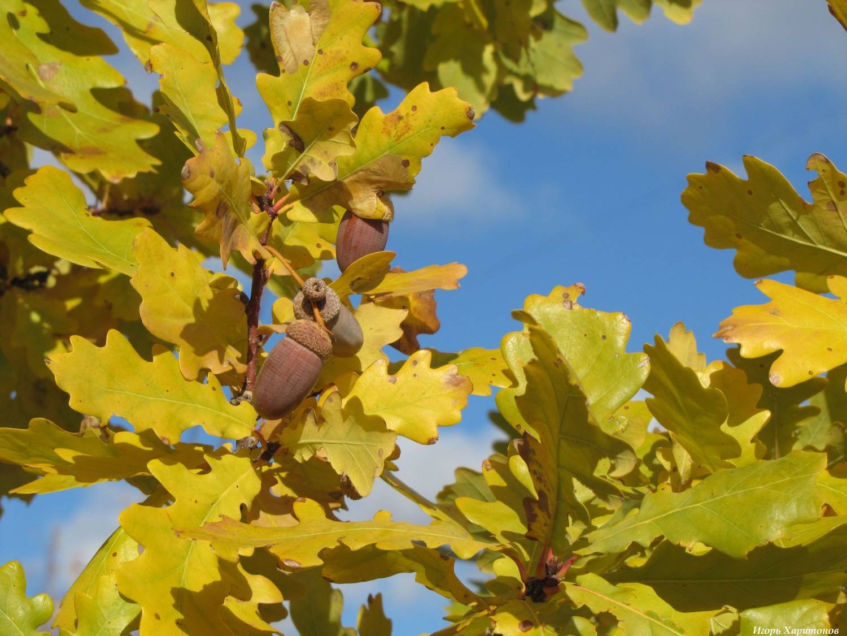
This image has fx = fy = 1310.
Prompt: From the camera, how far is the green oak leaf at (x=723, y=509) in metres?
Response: 0.343 metres.

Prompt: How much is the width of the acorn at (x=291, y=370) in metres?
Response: 0.015 metres.

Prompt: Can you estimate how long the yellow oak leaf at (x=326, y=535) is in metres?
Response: 0.082 metres.

